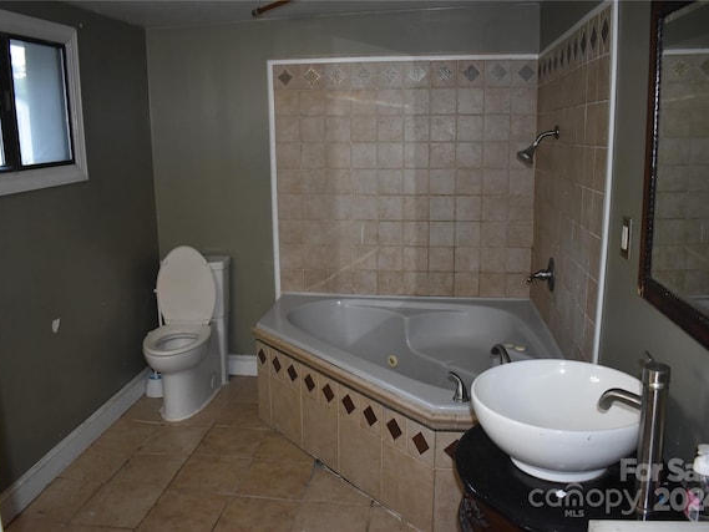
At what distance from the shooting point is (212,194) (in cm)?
410

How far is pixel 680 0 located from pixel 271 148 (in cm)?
265

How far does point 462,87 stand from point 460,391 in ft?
6.06

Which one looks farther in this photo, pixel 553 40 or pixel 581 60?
pixel 553 40

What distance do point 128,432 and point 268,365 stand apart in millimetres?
825

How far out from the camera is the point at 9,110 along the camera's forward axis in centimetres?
289

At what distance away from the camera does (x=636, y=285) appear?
2.03 meters

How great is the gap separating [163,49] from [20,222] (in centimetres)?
158

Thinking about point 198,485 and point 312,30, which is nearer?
point 198,485

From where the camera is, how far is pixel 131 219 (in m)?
3.86

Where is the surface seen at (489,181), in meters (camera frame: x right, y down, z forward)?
(0.75, -0.47, 3.78)

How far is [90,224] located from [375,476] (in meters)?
1.90

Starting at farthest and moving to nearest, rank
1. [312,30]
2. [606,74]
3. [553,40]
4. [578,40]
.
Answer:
[312,30] → [553,40] → [578,40] → [606,74]

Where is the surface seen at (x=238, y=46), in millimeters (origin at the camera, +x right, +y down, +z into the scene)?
(-669, -1267, 3892)

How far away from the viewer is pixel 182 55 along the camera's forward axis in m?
3.97

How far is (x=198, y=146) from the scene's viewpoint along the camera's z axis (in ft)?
13.3

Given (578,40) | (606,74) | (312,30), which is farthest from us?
(312,30)

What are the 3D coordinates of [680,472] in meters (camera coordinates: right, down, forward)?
(0.79, 0.50, 1.64)

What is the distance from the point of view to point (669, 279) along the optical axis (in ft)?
5.79

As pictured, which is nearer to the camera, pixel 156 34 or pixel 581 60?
pixel 581 60

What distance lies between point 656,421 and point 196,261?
3021mm

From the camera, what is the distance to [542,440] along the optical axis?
1.51 meters

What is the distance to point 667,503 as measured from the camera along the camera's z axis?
59.9 inches
